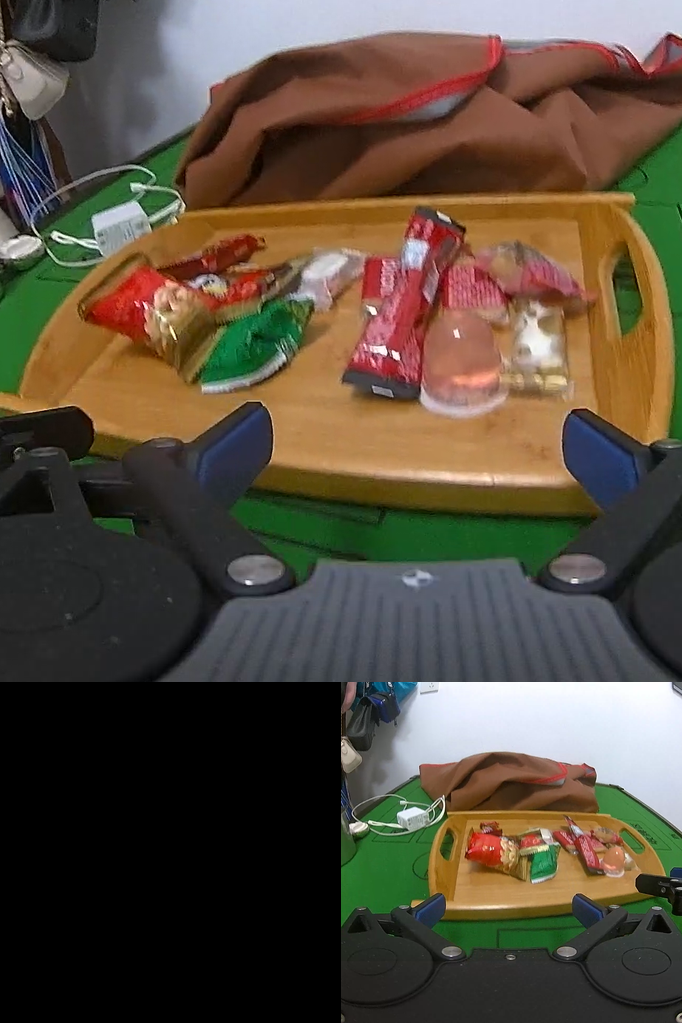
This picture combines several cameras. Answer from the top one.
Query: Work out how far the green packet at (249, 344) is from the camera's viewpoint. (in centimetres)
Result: around 28.2 cm
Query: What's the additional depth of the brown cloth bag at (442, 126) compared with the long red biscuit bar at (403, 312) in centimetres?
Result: around 9.7 cm
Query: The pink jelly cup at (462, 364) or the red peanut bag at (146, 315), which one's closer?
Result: the pink jelly cup
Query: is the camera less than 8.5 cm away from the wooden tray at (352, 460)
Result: no
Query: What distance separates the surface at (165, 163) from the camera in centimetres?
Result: around 75.3 cm
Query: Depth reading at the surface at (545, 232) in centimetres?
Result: around 35.6 cm
